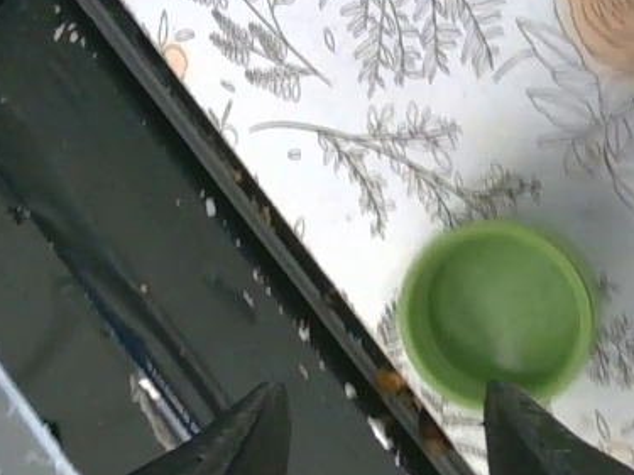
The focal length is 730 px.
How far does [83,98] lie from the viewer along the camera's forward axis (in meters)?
0.26

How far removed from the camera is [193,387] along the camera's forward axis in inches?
9.77

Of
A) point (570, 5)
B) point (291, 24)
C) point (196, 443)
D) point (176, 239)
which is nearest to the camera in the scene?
point (196, 443)

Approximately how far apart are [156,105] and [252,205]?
0.05 m

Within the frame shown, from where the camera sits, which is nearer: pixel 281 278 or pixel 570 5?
pixel 570 5

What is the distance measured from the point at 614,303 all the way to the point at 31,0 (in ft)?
0.69

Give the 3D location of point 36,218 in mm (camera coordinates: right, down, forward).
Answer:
(-99, -6, 271)

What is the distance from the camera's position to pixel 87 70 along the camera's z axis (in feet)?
0.83

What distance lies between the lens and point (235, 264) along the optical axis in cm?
23.4

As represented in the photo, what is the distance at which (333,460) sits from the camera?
8.91 inches

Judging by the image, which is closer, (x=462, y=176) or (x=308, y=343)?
(x=462, y=176)

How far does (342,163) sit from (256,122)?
0.101 ft

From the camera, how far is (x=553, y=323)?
0.598 ft

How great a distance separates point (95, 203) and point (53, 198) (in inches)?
0.75

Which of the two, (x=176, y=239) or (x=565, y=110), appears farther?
(x=176, y=239)

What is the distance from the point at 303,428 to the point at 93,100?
0.418ft

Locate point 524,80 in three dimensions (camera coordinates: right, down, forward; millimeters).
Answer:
(53, -39, 184)

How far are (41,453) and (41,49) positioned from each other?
0.15m

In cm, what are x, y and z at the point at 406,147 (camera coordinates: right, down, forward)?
(2.5, -2.4, 20.2)

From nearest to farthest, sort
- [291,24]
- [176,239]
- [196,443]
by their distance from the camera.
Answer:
1. [196,443]
2. [291,24]
3. [176,239]

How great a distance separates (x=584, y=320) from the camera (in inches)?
6.57

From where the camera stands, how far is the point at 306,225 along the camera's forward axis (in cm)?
22.1

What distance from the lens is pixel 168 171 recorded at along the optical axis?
0.24 meters
